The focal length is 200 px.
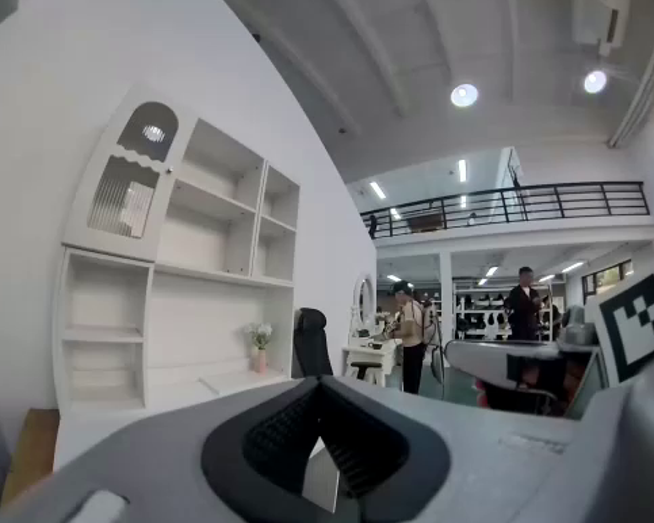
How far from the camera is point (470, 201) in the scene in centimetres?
426.6

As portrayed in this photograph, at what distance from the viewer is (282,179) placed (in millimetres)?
1184

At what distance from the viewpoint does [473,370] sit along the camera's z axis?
0.136m

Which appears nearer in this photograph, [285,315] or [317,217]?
[285,315]

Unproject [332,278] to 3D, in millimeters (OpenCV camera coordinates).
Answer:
(52, 162, 1954)

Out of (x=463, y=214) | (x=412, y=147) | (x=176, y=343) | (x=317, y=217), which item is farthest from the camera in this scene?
(x=412, y=147)

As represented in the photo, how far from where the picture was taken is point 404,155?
4.988 meters

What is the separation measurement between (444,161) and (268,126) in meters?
5.233

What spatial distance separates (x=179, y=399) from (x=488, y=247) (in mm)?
5073

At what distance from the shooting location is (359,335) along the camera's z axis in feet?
6.806

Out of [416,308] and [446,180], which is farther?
[446,180]

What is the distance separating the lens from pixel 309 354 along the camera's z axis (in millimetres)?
1304

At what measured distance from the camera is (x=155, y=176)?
0.562 m

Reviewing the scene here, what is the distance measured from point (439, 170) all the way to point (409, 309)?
4781mm

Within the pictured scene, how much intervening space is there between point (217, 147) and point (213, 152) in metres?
0.051

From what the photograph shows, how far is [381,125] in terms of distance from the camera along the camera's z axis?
16.529 ft

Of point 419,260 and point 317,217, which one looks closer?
point 317,217

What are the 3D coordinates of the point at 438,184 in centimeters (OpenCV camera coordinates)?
(307.7, -215.5, 517.0)

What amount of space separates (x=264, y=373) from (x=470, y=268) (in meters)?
5.905

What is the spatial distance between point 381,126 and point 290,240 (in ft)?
18.210

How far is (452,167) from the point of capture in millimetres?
4848

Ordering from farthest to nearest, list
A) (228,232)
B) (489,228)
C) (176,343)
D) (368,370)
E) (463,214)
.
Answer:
(463,214) > (489,228) > (368,370) > (228,232) > (176,343)

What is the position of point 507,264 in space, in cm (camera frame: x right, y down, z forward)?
(491.8, 2.1, 457.5)
